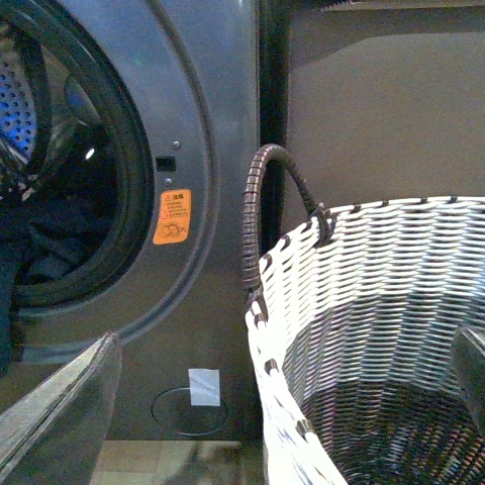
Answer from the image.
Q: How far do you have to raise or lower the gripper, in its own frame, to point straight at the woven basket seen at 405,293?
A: 20.9 cm down.
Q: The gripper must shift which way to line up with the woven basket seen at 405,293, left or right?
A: Right.
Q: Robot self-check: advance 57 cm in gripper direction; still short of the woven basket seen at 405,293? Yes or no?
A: No.
